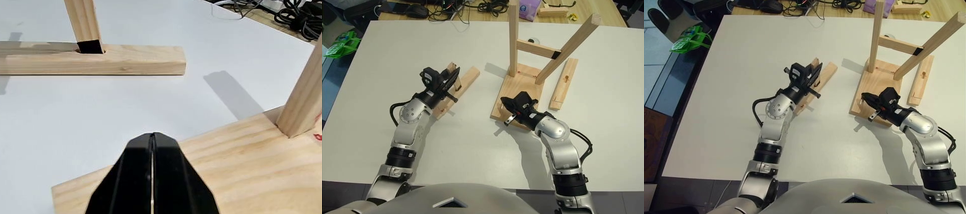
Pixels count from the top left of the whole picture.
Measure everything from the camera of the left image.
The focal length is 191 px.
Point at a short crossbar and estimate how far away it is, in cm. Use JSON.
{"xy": [76, 1], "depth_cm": 18.1}
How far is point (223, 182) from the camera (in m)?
0.13
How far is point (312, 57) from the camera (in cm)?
13.1
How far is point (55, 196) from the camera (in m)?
0.13
